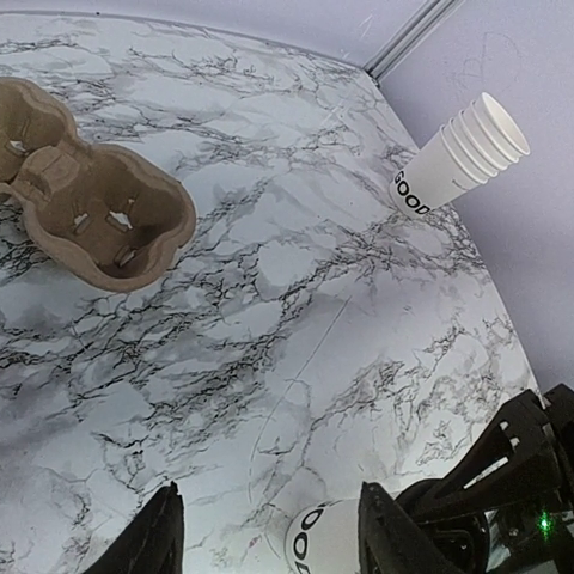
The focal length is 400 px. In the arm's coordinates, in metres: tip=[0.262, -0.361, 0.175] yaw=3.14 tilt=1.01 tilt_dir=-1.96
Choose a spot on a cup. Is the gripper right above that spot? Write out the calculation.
Cup: at (481, 142)
Spot straight below the gripper: (134, 489)
Offset right in the picture ~ 0.279 m
Offset up in the picture ~ 0.321 m
Picture right, in the arm's axes = (cos(yaw), sin(yaw)) = (cos(3.14), sin(3.14)) = (-1.000, 0.002)
Picture up, in the arm's axes = (-sin(yaw), cos(yaw)) = (-0.002, -1.000)
Move = offset right * picture right + offset up * picture up = 0.279 * (-1.000, 0.002) + 0.321 * (-0.002, -1.000) = (-0.280, -0.320) m
New position = tip + move = (0.262, -0.361) + (-0.280, -0.320) = (-0.018, -0.681) m
Length of the move = sqrt((-0.280)**2 + (-0.320)**2) = 0.425 m
Lined up (within 0.02 m)? 0.425 >= 0.02, so no
